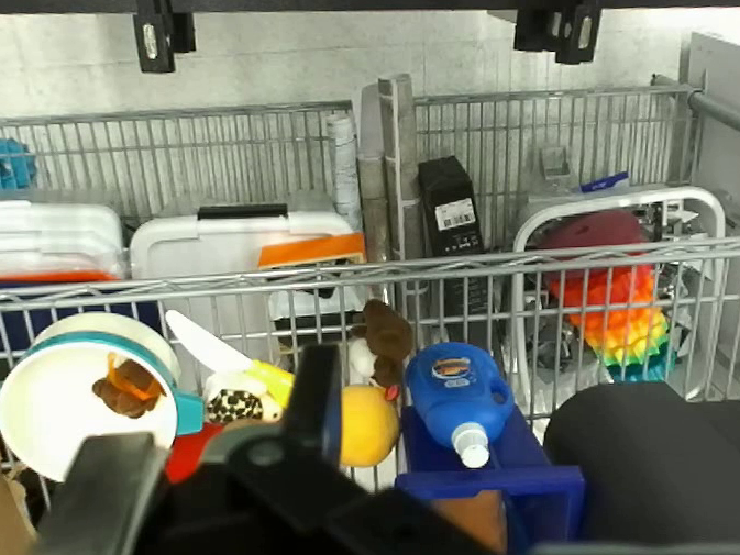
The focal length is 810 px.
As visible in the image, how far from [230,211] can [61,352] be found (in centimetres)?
48.3

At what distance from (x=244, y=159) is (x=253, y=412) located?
2.231 ft

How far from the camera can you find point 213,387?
62.9 centimetres

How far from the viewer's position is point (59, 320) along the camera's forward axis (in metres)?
0.607

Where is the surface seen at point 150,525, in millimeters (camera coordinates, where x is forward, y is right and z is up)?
(101, -27, -31)

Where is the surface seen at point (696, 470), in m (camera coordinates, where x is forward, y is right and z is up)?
(0.554, 0.230, -0.136)

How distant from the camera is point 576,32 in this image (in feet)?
1.619

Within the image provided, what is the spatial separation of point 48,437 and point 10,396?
0.047m

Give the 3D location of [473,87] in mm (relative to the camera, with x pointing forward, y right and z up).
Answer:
(1289, 166, 305)

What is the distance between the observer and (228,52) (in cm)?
124.5

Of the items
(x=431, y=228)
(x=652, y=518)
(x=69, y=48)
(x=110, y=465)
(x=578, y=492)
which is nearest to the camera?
(x=110, y=465)

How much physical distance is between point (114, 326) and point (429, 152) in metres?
0.735

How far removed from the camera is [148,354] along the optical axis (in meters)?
0.587

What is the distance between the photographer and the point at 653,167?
1.291 meters

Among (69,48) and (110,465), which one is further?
(69,48)

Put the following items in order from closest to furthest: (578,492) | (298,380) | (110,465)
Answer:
(110,465), (298,380), (578,492)

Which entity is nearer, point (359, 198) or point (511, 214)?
point (359, 198)

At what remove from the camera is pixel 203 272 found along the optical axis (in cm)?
105.0

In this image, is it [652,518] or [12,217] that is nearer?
[652,518]

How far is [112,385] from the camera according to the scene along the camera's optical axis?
2.046ft

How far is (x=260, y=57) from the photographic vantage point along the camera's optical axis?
4.104 feet

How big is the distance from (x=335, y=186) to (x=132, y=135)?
1.043ft

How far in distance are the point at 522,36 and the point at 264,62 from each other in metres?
0.744
